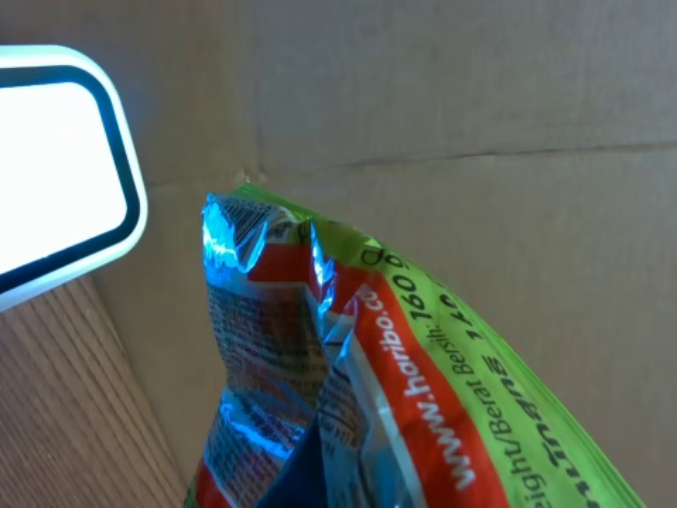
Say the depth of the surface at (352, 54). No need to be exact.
About 0.23m
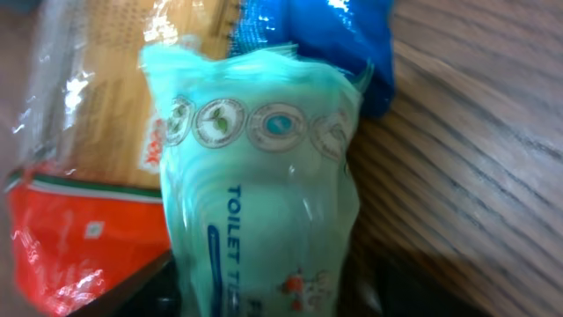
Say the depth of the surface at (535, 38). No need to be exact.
About 0.09m
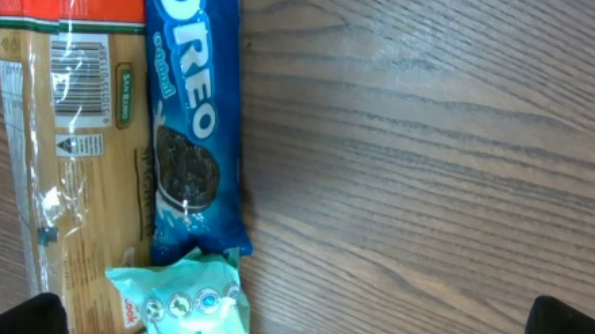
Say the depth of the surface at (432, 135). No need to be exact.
About 0.26m
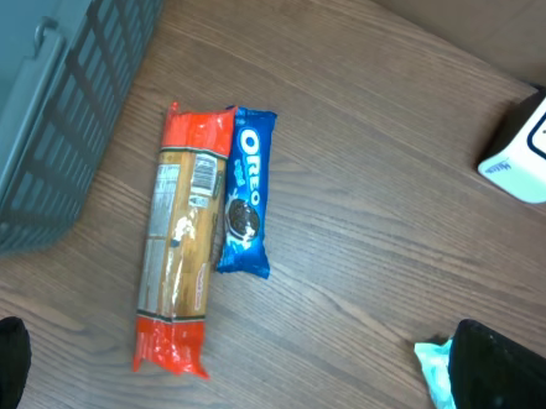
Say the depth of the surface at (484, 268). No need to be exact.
About 0.52m
